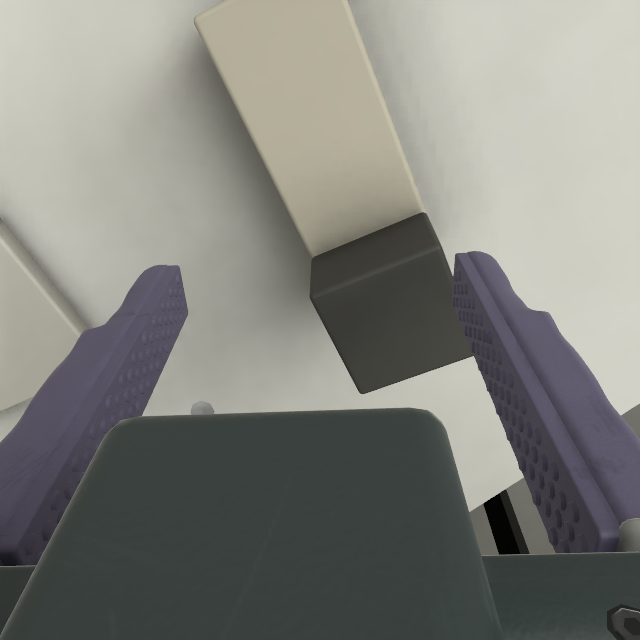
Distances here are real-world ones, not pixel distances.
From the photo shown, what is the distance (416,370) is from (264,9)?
0.453ft

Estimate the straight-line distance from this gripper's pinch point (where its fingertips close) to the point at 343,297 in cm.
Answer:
3.3

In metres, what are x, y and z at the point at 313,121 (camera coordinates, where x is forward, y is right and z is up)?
(0.202, -0.002, 0.072)

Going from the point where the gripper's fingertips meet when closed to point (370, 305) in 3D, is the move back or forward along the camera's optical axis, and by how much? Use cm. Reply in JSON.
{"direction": "forward", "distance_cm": 3.3}

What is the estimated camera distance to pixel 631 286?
0.992 ft

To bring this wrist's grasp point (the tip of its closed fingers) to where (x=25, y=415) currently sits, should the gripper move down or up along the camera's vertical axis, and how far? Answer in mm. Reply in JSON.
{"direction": "down", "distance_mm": 29}

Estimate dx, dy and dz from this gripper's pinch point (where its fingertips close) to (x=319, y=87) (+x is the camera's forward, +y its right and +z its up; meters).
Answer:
(0.028, 0.001, 0.071)

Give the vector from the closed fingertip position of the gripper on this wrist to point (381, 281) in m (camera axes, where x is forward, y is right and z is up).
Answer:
(0.028, 0.022, 0.003)

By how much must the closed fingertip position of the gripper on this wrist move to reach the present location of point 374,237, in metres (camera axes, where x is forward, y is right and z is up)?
(0.049, 0.022, 0.021)

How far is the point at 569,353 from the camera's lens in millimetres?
113

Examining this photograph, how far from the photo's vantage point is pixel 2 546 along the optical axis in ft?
0.26

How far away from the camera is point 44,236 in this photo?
290 mm

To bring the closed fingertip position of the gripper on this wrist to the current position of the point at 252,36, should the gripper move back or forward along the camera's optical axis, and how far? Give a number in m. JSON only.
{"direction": "forward", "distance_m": 0.020}

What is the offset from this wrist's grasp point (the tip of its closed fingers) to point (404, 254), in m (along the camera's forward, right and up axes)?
(0.025, 0.030, 0.012)

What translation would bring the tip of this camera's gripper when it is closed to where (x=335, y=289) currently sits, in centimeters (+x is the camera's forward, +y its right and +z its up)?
(3.0, 0.6, 0.0)

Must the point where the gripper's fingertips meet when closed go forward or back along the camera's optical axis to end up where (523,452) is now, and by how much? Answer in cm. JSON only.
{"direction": "back", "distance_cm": 6.4}

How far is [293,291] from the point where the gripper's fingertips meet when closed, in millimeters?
138

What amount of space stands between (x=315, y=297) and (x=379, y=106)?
72 millimetres

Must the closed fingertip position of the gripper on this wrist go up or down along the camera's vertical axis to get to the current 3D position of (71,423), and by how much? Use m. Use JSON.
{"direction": "down", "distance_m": 0.030}

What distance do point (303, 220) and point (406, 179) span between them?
0.141 ft
